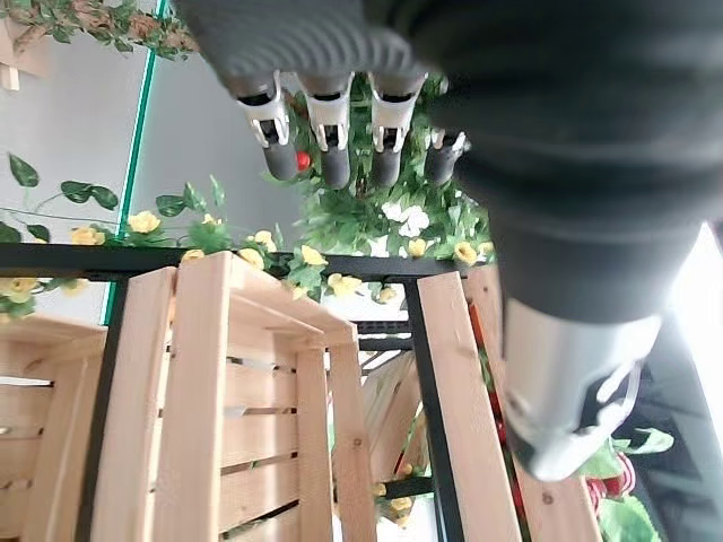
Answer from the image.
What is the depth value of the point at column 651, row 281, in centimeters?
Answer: About 5.5 centimeters
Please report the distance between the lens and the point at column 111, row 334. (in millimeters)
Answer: About 339 millimeters
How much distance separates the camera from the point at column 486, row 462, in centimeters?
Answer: About 40.3 centimeters
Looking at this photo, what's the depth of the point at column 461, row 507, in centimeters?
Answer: About 40.0 centimeters
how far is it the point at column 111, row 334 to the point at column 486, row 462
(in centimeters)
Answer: About 41.6 centimeters
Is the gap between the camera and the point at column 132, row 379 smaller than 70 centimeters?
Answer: Yes
